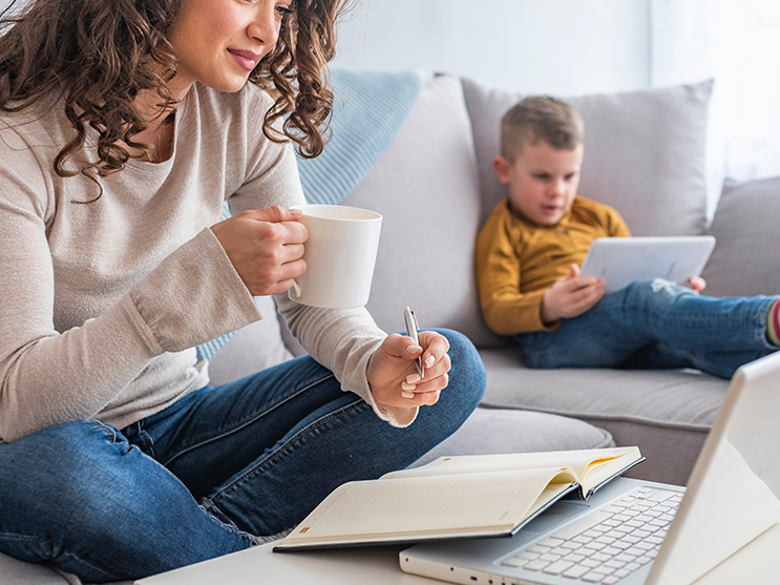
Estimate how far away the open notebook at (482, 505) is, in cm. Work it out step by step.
Edges: (277, 549), (641, 457)
Physical size ~ 30.8 cm
Size in the image = sqrt((641 - 277)**2 + (549 - 457)**2) = 375 px
Focal length ~ 980 px
Distance = focal length * physical size / size in the image = 980 * 30.8 / 375 = 80.5 cm
